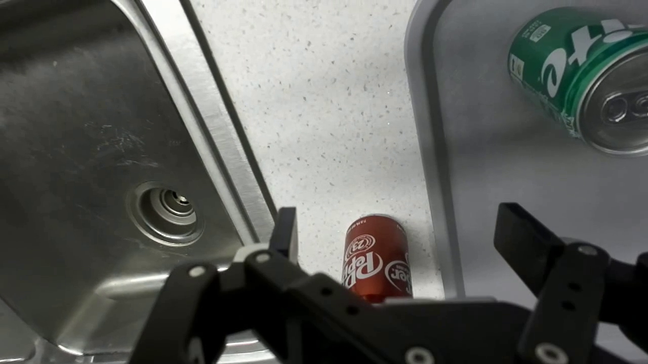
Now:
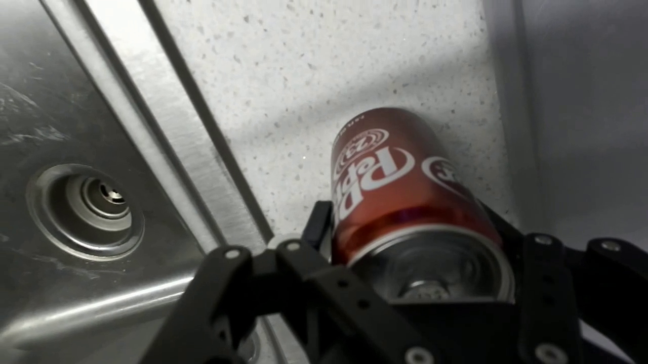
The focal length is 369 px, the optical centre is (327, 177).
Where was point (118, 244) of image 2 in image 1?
[184, 235]
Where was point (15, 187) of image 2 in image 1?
[120, 191]
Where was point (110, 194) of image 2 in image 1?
[179, 197]
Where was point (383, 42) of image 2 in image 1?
[372, 177]
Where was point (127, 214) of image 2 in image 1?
[192, 213]
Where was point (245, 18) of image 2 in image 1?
[297, 157]
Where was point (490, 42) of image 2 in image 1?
[427, 190]
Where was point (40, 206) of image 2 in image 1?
[134, 205]
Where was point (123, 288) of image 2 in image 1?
hidden
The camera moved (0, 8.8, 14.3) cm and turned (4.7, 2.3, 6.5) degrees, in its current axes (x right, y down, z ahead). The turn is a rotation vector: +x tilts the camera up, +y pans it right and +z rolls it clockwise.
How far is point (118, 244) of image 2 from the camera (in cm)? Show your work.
Same point in image 1: (184, 235)
Lens distortion: small
With the camera's turn undone = (184, 235) rotated by (-4.7, -2.3, -6.5) degrees = (173, 285)
Shift in x = 173 - 118 = 55 px
Pixels from centre = 173 - 327 = -154 px
Depth = (focal length * move right - pixels from centre * move ahead) / shift = (369 * 0 - (-154) * 14.3) / 55 = (0 - (-2202.2)) / 55 = 2202.2 / 55 = 40.0 cm
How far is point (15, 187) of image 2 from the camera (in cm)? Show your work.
Same point in image 1: (120, 191)
Lens distortion: small
With the camera's turn undone = (120, 191) rotated by (-4.7, -2.3, -6.5) degrees = (103, 247)
Shift in x = 103 - 15 = 88 px
Pixels from centre = 103 - 327 = -224 px
Depth = (focal length * move right - pixels from centre * move ahead) / shift = (369 * 0 - (-224) * 14.3) / 88 = (0 - (-3203.2)) / 88 = 3203.2 / 88 = 36.4 cm
